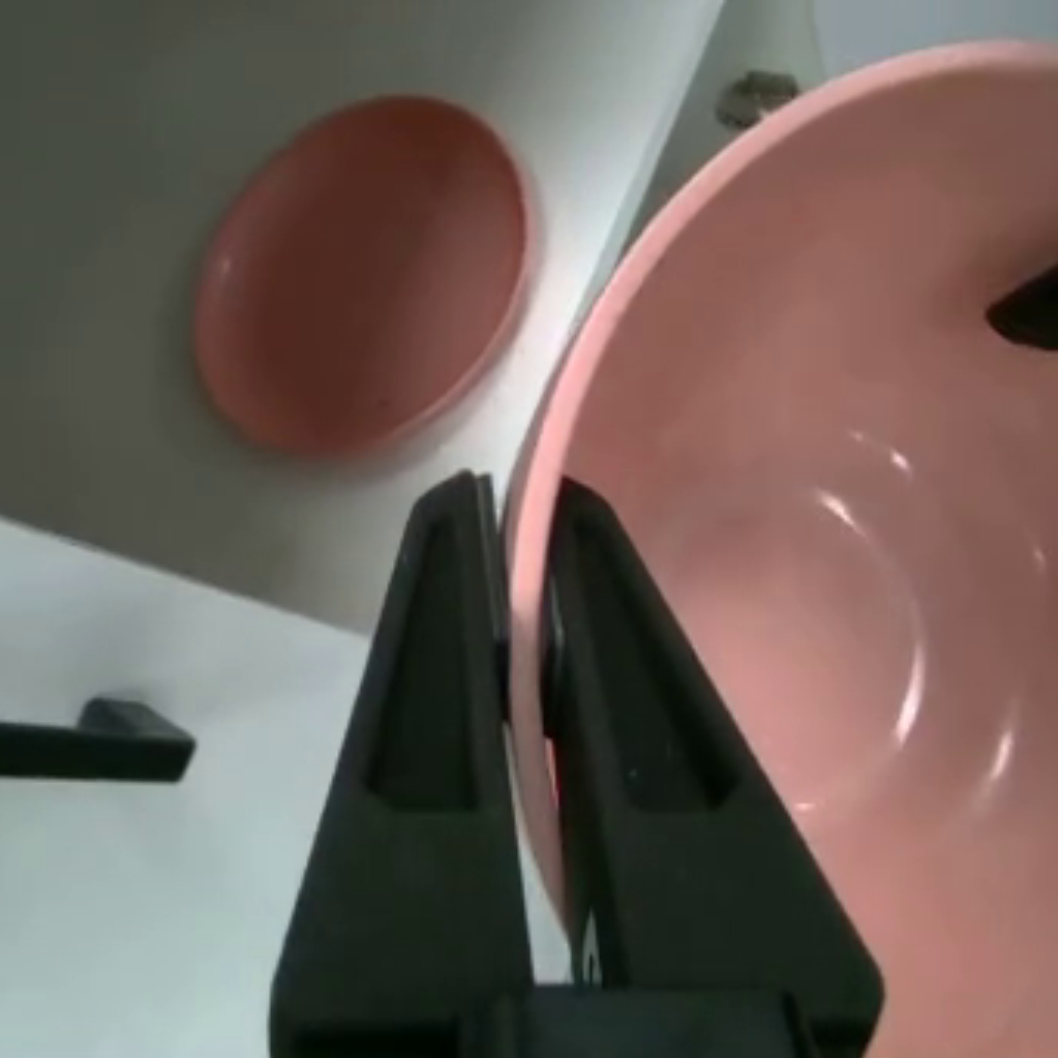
Question: 31 cm of clearance, enough for the pink bowl located at (364, 274)? Answer yes or no.
Answer: yes

